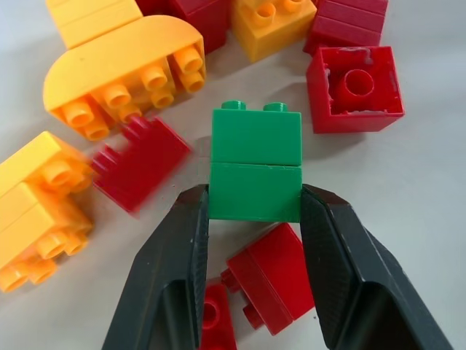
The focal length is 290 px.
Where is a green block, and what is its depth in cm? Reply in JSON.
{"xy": [248, 192], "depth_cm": 9.6}
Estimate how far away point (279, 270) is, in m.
0.105
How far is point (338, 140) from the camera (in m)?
0.126
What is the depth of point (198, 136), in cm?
12.7
